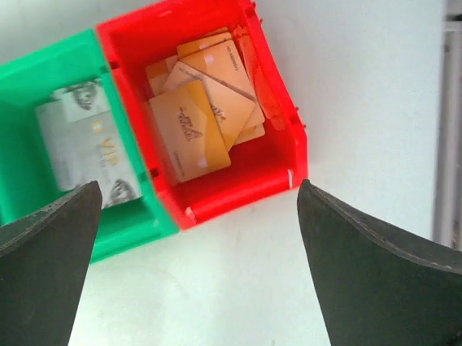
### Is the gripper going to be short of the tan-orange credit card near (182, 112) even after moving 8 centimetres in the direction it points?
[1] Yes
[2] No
[1]

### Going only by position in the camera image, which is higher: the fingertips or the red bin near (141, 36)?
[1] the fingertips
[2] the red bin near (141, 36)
[2]

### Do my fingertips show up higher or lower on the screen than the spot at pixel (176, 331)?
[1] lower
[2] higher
[2]

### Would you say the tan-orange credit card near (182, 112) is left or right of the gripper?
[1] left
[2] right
[1]

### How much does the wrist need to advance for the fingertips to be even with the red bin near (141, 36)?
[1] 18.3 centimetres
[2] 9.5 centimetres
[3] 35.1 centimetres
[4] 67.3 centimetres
[1]

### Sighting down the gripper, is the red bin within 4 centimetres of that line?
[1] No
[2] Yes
[1]

